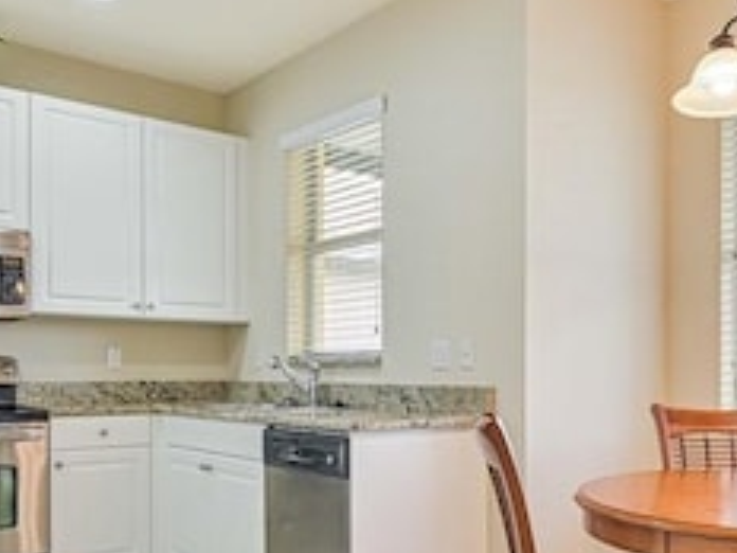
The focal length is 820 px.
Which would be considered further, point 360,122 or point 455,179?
point 360,122

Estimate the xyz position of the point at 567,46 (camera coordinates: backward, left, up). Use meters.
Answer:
(-3.35, -0.82, 0.89)

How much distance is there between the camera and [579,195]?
10.8 feet

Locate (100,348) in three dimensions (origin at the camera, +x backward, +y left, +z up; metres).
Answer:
(-4.85, 1.43, -0.45)

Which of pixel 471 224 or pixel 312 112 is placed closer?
pixel 471 224

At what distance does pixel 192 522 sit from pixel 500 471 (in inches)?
101

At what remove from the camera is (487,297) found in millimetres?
3261

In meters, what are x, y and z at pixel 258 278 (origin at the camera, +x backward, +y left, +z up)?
(-4.95, 0.58, -0.05)

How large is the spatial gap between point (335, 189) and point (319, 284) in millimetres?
506

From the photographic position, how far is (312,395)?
4148 mm

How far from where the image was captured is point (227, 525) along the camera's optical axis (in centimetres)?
371

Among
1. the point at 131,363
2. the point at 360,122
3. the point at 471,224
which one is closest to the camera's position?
the point at 471,224

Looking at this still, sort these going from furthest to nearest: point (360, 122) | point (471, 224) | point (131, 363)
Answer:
1. point (131, 363)
2. point (360, 122)
3. point (471, 224)

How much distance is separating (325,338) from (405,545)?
1.60 meters

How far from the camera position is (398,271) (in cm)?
377

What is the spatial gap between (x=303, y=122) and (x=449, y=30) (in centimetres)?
120

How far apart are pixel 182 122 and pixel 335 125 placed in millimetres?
1361

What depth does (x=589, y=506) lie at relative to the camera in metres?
1.88

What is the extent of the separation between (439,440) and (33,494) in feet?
6.71

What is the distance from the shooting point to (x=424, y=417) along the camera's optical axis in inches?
129

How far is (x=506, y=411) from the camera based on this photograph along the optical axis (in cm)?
311

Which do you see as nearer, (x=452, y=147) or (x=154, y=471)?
(x=452, y=147)

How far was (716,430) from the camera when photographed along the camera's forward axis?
260cm
